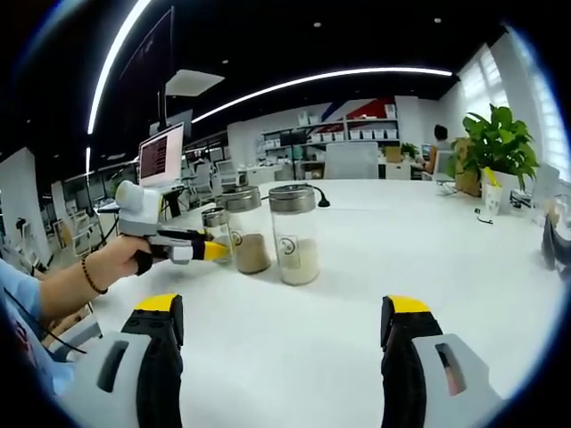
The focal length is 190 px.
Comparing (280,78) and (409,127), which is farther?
(409,127)

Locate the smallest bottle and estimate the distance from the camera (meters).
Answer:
(214,230), 0.292 meters

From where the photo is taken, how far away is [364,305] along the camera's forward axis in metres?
0.178

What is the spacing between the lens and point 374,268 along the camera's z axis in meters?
0.239

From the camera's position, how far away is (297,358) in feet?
0.421

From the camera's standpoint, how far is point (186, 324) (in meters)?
0.170

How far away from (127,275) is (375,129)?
522.8cm

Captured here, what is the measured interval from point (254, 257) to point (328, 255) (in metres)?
0.120

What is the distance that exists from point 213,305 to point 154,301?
141 mm

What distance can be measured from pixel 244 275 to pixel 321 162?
5196mm

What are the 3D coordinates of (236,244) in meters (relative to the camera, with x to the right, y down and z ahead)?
(-0.067, 0.045, 0.261)

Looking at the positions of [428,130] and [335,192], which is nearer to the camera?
[335,192]

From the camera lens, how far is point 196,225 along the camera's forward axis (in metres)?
0.531

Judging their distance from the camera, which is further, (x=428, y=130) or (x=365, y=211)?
(x=428, y=130)

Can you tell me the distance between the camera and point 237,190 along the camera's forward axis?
0.259m

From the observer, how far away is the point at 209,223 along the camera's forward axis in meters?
0.290

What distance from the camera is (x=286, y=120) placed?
511.3cm

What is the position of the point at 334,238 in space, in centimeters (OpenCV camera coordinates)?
(9.8, 4.9, 35.4)

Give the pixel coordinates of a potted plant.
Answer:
(498, 144)
